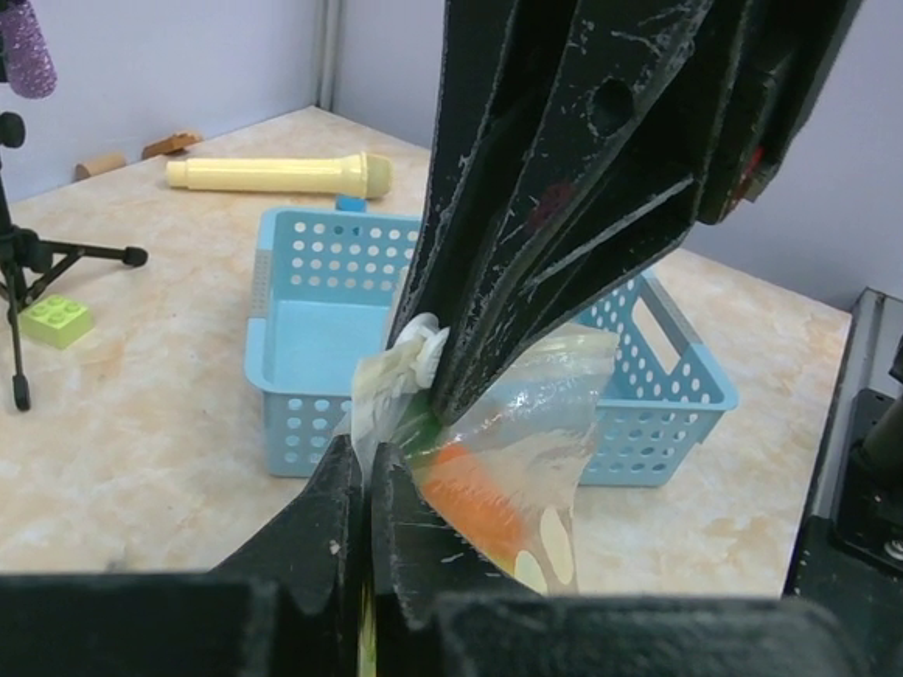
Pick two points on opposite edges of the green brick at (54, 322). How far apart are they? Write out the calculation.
Actual size ≈ 3.9 cm
Edges: (48, 344), (63, 296)
Size in the image = √((63 − 48)² + (344 − 296)²) = 50 px
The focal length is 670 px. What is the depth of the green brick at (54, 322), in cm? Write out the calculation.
Distance = focal length × actual size / size in the image = 670 × 3.9 / 50 = 52.3 cm
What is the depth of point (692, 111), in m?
0.13
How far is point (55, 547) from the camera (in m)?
0.37
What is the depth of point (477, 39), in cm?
12.6
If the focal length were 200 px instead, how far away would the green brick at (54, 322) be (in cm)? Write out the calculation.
Distance = focal length × actual size / size in the image = 200 × 3.9 / 50 = 15.6 cm
